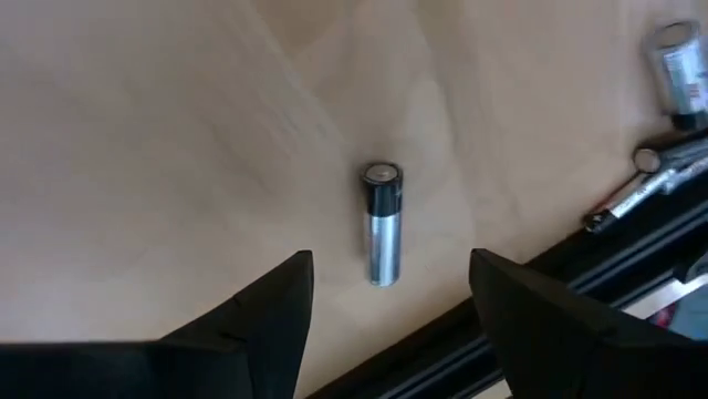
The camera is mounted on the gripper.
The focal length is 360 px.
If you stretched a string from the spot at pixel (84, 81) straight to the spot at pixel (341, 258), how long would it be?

94 millimeters.

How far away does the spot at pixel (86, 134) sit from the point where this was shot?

85 millimeters.

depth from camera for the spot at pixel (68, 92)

79 millimeters.

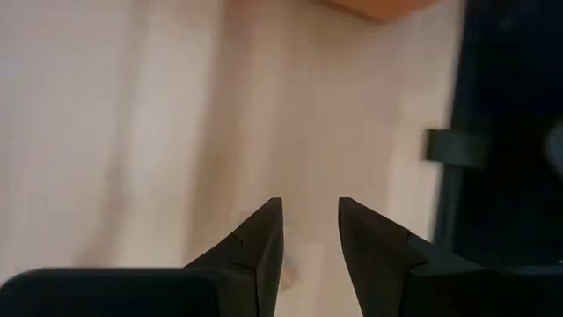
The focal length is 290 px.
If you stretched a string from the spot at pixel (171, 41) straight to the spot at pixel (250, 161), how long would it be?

89 millimeters.

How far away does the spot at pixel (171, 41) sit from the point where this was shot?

175 millimeters.

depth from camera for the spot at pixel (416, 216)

230 millimeters.

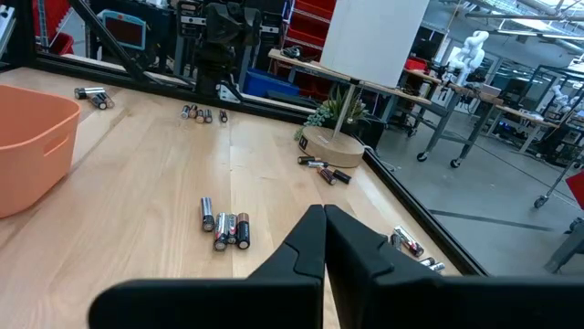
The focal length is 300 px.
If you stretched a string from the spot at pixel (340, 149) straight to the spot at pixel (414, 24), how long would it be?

250 millimeters.

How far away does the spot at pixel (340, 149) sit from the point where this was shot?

586 millimeters.

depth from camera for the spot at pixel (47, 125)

338 millimeters.

